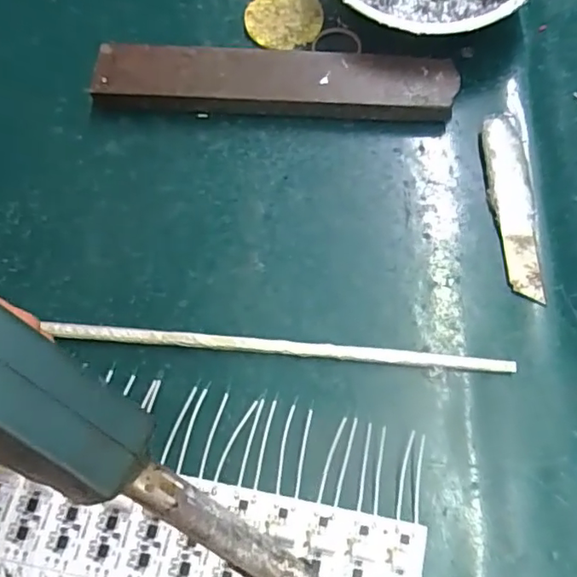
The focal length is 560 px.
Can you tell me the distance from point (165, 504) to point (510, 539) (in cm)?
15.3

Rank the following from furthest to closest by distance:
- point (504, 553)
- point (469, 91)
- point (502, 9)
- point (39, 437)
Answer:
point (469, 91), point (502, 9), point (504, 553), point (39, 437)

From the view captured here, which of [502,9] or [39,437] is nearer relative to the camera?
[39,437]

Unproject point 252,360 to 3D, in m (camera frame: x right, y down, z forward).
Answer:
(-0.017, 0.035, 0.275)

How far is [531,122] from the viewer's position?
0.964ft

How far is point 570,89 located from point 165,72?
23.0cm

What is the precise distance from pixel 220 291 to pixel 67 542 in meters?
0.126

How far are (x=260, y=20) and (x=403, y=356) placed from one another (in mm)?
215

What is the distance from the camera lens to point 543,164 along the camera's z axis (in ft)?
0.941

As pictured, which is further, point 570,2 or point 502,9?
point 570,2

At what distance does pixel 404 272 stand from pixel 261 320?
0.075 meters

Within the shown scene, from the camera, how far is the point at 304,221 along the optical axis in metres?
0.293

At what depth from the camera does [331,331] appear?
0.271 meters

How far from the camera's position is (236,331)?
275mm

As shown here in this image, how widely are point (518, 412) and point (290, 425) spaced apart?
0.348ft

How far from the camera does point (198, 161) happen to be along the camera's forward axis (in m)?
0.310

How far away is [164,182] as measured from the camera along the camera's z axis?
1.015 ft

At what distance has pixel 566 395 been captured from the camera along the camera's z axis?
0.845 ft

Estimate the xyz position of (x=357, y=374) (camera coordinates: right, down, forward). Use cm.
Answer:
(3.3, 4.1, 26.7)

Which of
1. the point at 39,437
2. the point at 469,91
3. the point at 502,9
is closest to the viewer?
the point at 39,437

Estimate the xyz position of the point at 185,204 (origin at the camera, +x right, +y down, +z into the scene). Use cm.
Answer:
(-5.5, -4.6, 30.4)

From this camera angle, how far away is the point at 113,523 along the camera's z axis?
0.834 ft
